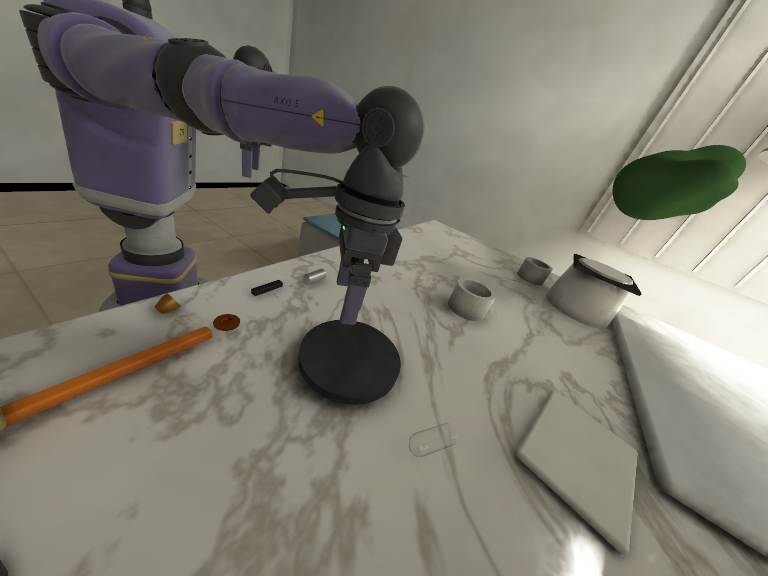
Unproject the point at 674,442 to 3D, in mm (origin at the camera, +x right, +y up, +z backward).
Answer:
(457, -243, -429)

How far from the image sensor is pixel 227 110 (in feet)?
0.804

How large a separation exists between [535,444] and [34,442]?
536 mm

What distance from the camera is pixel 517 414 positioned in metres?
0.420

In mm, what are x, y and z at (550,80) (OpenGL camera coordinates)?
(1315, 1639, -2154)

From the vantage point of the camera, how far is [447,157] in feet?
9.017

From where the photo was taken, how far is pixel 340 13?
288.9cm

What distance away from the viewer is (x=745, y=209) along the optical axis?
70.31 inches

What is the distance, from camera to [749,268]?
185.4cm

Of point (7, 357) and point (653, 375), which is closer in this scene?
point (7, 357)

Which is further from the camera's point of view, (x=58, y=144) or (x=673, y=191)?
(x=58, y=144)

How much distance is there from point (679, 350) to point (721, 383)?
108 millimetres

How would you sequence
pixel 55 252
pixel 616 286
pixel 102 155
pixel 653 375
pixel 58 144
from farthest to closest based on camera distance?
pixel 58 144, pixel 55 252, pixel 616 286, pixel 653 375, pixel 102 155

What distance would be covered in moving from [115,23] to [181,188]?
271 mm

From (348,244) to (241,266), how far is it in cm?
208.2

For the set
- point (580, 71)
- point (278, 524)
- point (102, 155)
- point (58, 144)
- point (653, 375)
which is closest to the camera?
point (278, 524)

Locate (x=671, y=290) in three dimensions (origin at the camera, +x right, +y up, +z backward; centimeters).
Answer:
(226.2, -2.0, -214.5)

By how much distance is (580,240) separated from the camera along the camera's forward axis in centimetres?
236.4

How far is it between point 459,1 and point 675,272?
2822mm

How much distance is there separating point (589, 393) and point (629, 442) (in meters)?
0.090

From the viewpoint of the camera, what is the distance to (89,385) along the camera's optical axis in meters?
0.285

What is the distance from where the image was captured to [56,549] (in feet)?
0.648
